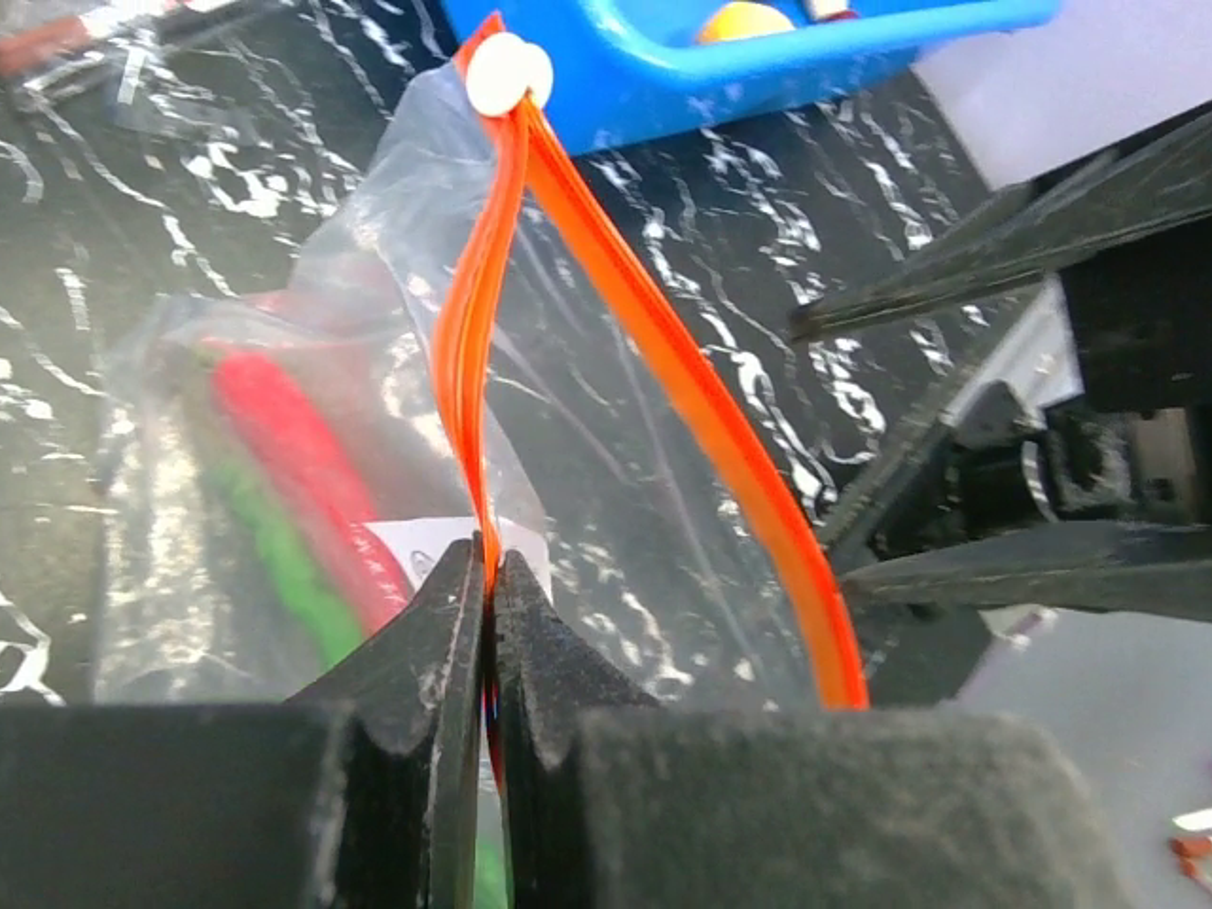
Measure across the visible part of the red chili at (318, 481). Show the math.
Actual span ≈ 3.2 cm
Edges: (286, 503), (349, 462)
Span in pixels = √((349 − 286)² + (503 − 462)²) = 75 px
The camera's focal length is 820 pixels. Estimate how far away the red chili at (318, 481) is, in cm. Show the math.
Distance from the camera = focal length × actual span ÷ span in pixels = 820 × 3.2 ÷ 75 = 35.0 cm
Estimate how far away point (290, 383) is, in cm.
35.8
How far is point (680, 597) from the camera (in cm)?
42.9
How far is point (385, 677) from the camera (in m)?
0.087
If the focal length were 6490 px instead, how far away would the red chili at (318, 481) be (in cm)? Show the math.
Distance from the camera = focal length × actual span ÷ span in pixels = 6490 × 3.2 ÷ 75 = 276.9 cm
